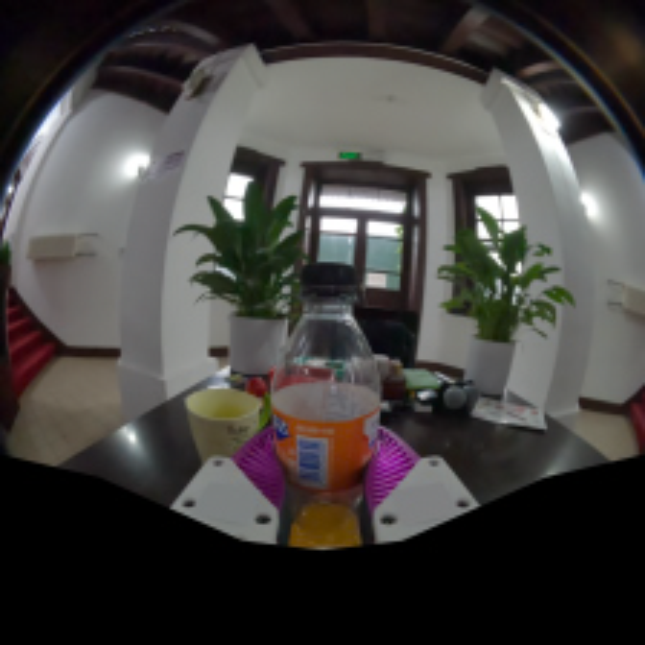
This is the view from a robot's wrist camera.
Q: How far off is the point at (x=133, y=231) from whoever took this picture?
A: Depth: 1.06 m.
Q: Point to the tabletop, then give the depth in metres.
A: (x=131, y=439), 0.26 m
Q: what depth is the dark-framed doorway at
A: Its depth is about 3.61 m.
